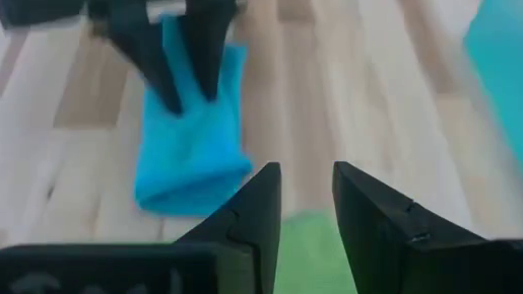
Work out how far left or right the blue towel near (194,169) is from the claw. Round it. Reply in plain English.
=> Close to 0.06 metres left.
The blue towel near (194,169) — how far ahead of the fingertips along the approach axis? Round it. Reply in plain English.
=> Approx. 0.09 metres.
In the gripper frame, how far must I translate up or down so I'm aligned with the lime green towel near (313,271)? Round it. Reply in plain English.
=> 0.11 metres down in the tool frame.
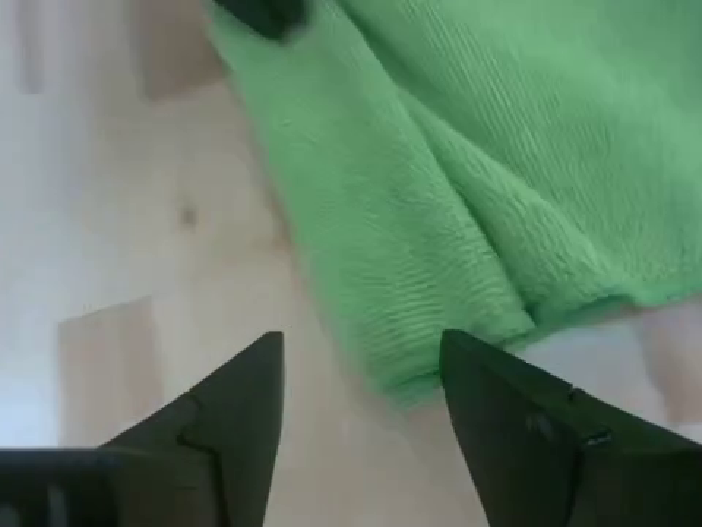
Work out how far left or right the lime green microfiber towel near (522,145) is from the claw. Round it. Reply in plain English.
=> Close to 0.05 metres right.
The lime green microfiber towel — how far ahead of the fingertips along the approach axis? Round it. Reply in plain English.
=> Approx. 0.05 metres.
In the gripper frame, how far must I translate up or down so I'm aligned with the lime green microfiber towel? Round it. Reply in plain English.
=> 0.04 metres up in the tool frame.
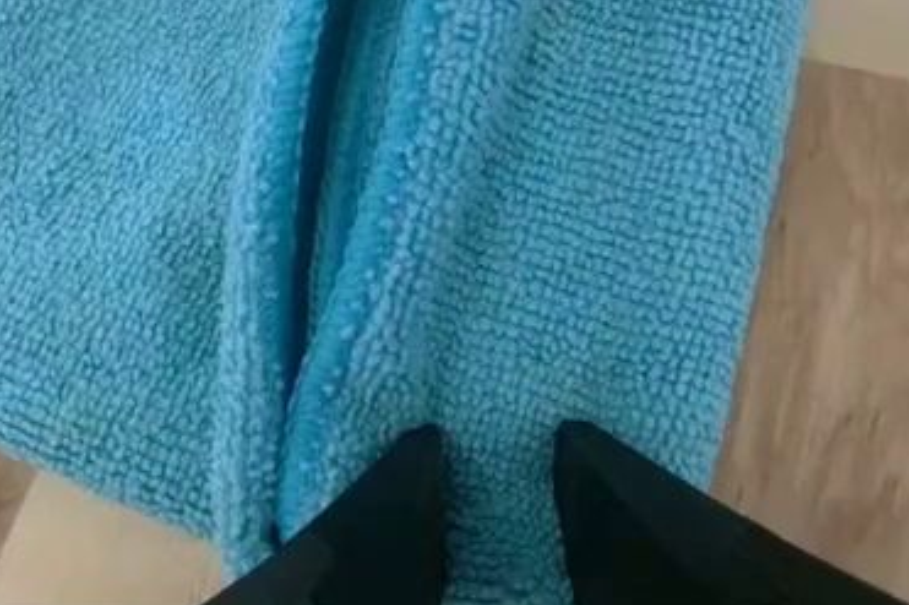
Work out how far left or right the blue towel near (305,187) is from the claw. Round it. Reply in plain English.
=> Close to 0.03 metres left.
In the gripper frame, how far must I translate up or down so I'm aligned with the blue towel? Round it. Reply in plain English.
=> 0.03 metres up in the tool frame.
